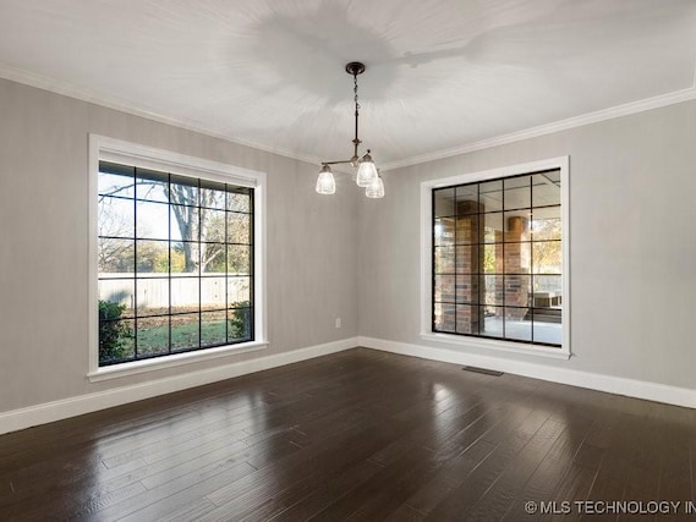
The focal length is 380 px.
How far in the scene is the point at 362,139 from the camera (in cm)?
437

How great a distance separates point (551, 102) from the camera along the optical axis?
3353 millimetres

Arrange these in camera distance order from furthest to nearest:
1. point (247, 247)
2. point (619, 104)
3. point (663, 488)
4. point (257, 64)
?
point (247, 247) → point (619, 104) → point (257, 64) → point (663, 488)

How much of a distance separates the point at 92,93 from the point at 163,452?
288 centimetres

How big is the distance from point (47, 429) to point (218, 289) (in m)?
1.90

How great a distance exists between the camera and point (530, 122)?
384 cm

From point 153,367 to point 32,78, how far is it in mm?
2535

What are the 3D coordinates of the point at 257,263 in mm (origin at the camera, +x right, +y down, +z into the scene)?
(-1064, 29, 4516)

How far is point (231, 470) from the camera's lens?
7.45ft

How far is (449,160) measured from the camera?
4.77 meters

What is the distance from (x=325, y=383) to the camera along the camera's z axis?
3.92 m

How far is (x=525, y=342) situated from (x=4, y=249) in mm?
4805

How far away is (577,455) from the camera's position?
2.39 metres

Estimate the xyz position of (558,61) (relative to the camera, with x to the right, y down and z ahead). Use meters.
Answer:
(1.51, -1.43, 2.70)

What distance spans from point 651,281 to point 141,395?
4.70m

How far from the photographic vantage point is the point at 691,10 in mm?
2151

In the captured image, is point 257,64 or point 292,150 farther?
point 292,150

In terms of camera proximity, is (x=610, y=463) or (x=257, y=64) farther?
(x=257, y=64)

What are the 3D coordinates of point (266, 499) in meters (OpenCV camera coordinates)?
(-0.42, 1.24, 1.99)

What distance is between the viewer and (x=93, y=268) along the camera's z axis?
10.7 feet

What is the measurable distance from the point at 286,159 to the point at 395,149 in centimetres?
137

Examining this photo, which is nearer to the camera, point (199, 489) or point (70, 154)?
point (199, 489)

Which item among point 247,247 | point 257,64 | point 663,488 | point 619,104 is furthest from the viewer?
point 247,247
